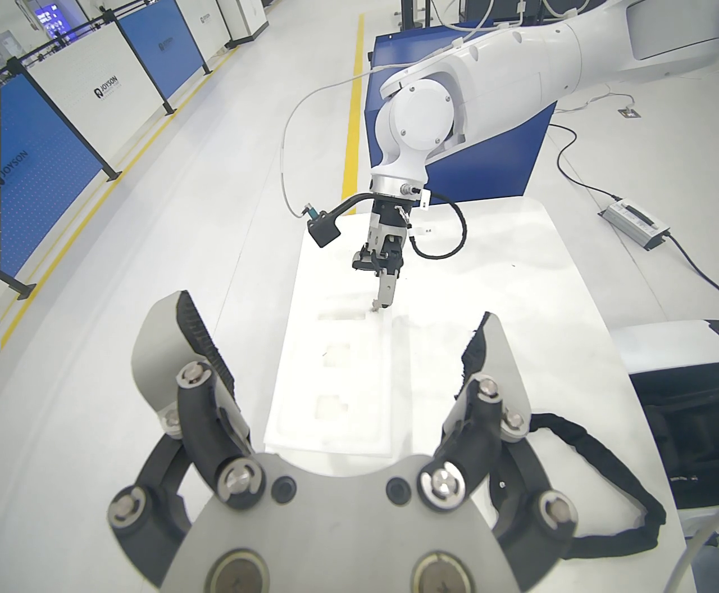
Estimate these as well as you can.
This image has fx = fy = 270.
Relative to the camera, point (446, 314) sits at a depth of 0.52 m.
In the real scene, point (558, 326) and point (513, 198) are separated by 0.36 m, point to point.
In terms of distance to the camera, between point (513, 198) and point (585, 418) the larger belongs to point (513, 198).
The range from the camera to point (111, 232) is 2.09 m.
